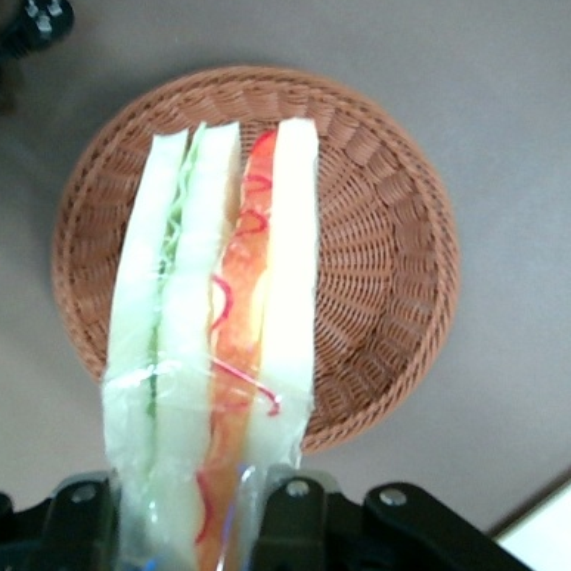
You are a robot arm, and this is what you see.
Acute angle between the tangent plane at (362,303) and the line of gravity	76°
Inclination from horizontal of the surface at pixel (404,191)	59°
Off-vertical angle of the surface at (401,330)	29°
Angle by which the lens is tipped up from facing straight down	17°
